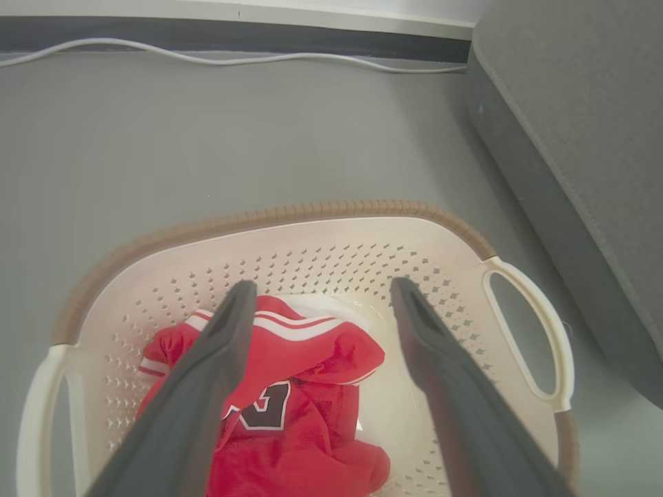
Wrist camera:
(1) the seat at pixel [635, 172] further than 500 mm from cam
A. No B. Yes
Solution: A
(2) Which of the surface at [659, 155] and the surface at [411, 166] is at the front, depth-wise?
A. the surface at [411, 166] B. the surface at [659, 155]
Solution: B
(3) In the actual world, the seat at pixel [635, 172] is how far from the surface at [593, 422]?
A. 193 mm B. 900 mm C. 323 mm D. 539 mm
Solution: C
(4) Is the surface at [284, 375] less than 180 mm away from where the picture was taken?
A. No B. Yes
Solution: A
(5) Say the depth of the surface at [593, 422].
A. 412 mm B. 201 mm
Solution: A
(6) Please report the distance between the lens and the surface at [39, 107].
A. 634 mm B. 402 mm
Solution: B
